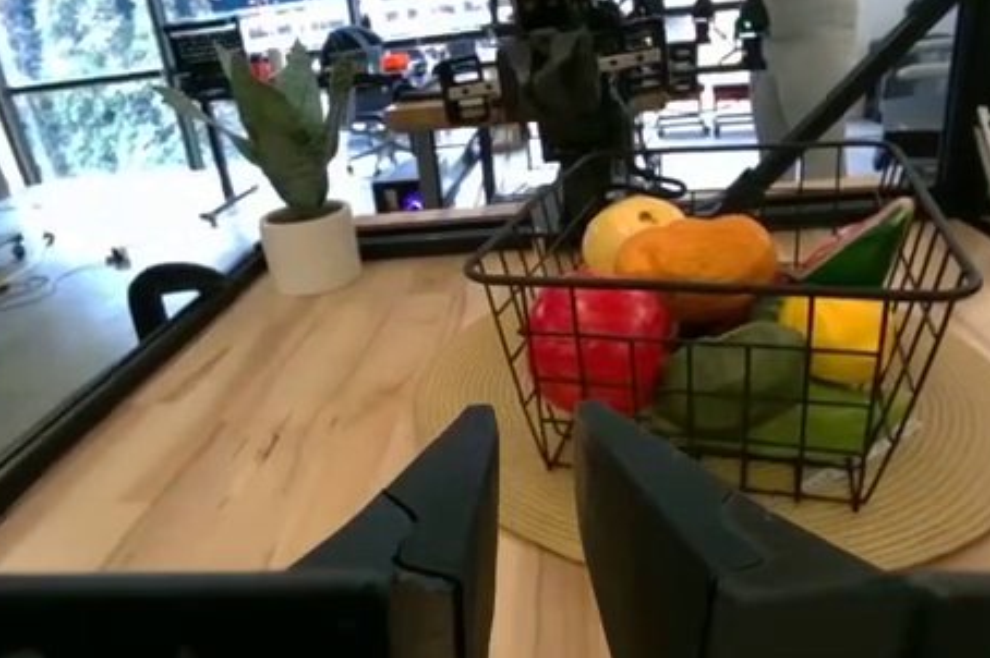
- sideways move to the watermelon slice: 8.1 inches to the right.
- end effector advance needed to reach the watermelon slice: 11.4 inches.
